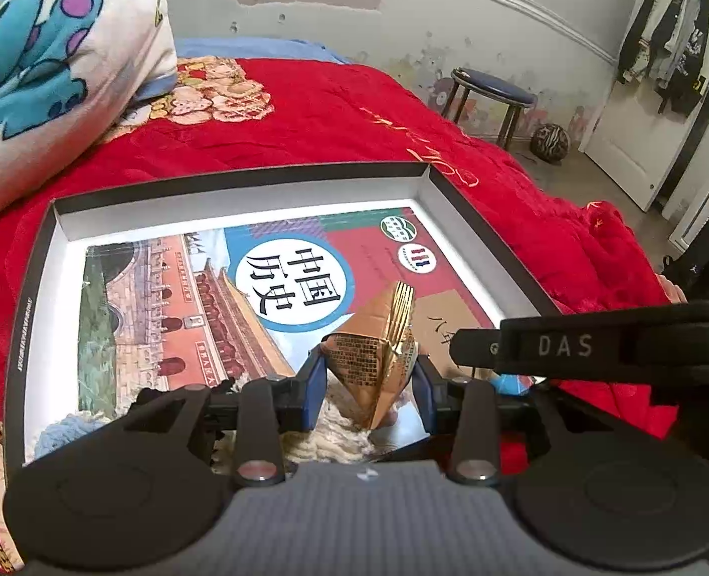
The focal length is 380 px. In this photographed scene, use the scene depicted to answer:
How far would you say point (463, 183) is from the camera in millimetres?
387

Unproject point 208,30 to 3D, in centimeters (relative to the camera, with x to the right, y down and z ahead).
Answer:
(-43.0, -73.3, 83.0)

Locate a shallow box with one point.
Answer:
[251, 193]

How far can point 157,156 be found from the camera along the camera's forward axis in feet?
1.053

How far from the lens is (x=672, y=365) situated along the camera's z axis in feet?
0.199

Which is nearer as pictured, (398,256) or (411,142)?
(398,256)

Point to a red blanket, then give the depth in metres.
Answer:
[323,120], 0.431 metres

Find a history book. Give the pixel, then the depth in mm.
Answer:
(293, 274), 247 mm

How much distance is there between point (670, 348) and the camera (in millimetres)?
62

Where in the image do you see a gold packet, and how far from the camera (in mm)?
[374, 355], 140 mm

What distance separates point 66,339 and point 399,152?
36.6 centimetres

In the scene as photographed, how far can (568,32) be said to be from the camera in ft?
4.795

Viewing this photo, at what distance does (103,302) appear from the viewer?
198mm

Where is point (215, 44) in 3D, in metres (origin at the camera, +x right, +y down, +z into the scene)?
(-0.318, -0.539, 0.666)

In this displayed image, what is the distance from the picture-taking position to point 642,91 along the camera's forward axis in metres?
1.701

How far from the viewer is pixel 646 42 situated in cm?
142.1

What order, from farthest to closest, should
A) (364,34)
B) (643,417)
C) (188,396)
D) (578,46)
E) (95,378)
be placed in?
(578,46)
(364,34)
(643,417)
(95,378)
(188,396)

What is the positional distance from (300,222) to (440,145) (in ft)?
0.905

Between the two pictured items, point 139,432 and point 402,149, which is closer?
point 139,432

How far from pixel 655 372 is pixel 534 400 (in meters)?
0.033

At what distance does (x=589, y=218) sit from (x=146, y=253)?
471mm
